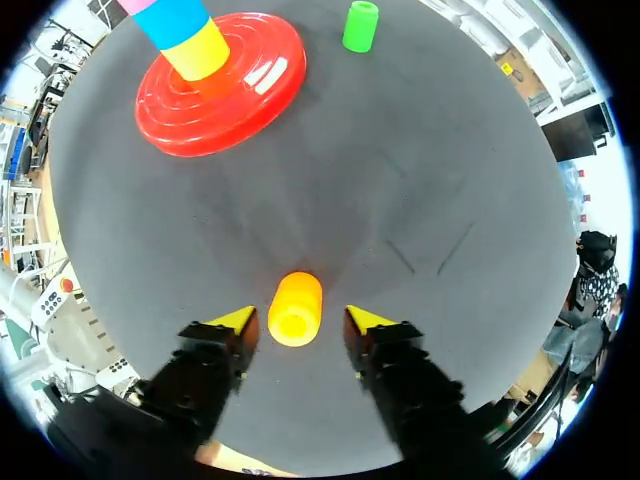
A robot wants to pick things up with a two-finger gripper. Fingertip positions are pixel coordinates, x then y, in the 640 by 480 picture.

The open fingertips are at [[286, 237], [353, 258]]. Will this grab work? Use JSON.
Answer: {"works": false, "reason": "misses"}

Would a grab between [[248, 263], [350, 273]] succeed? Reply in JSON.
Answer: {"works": false, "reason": "slips"}

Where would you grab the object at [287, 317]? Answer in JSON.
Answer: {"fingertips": [[259, 294], [334, 310]]}

